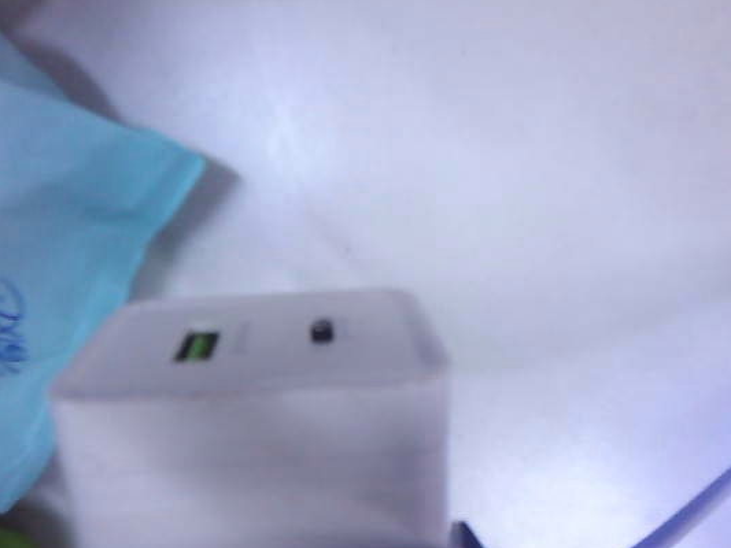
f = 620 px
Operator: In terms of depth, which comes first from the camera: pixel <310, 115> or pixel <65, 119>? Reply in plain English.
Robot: Pixel <65, 119>.
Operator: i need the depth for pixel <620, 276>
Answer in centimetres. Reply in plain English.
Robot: Somewhere near 18.9 cm.
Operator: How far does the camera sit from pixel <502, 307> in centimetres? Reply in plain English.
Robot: Looks like 19.1 cm.
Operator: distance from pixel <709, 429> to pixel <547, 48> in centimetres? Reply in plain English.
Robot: Somewhere around 12.6 cm.
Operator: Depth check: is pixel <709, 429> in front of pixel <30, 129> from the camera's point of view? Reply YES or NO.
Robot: NO
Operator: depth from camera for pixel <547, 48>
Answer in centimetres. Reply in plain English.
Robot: That's 18.1 cm.
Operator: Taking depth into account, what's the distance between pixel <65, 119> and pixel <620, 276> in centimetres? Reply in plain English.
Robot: About 15.7 cm.
